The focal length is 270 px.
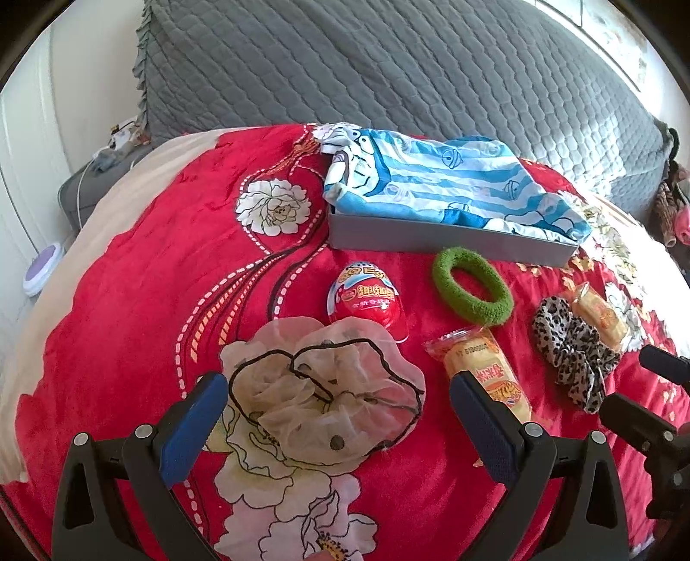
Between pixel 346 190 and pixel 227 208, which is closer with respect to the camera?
pixel 346 190

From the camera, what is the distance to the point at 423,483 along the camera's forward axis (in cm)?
12.3

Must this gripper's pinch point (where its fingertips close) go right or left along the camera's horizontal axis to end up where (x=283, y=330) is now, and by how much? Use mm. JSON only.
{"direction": "left", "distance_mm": 34}

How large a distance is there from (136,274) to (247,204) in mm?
143

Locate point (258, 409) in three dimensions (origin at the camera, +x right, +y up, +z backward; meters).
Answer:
(-0.047, -0.065, -0.138)

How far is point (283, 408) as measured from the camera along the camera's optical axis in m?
0.13

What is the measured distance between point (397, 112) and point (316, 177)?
38.0 centimetres

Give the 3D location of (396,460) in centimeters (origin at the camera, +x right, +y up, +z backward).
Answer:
(3.2, -9.6, -13.2)

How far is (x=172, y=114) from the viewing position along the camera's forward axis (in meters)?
0.46

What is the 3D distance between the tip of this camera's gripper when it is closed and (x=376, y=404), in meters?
0.03

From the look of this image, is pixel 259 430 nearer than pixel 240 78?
Yes

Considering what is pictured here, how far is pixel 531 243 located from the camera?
0.755 ft

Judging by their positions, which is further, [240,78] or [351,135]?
[240,78]

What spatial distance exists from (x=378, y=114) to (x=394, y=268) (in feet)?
1.61

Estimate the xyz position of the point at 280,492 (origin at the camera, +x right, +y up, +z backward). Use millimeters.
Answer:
(-34, -110, -116)

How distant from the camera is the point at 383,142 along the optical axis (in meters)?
0.36

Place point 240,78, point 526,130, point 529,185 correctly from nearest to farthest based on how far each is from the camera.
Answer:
point 529,185
point 240,78
point 526,130

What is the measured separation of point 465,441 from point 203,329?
19.2 centimetres

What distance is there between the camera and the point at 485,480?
11.8cm

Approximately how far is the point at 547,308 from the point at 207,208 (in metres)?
0.35

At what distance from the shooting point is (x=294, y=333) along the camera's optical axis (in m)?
0.15

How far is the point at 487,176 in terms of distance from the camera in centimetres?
35.6

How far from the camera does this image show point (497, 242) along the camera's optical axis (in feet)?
0.77

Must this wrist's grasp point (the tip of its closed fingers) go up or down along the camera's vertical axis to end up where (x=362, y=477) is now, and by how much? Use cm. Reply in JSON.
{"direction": "down", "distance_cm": 6.5}

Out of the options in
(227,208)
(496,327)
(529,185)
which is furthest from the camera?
(529,185)

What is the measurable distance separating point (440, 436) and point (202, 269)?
22.1cm

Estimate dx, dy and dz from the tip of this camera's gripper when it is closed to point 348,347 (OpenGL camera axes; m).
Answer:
(0.004, 0.007, -0.011)
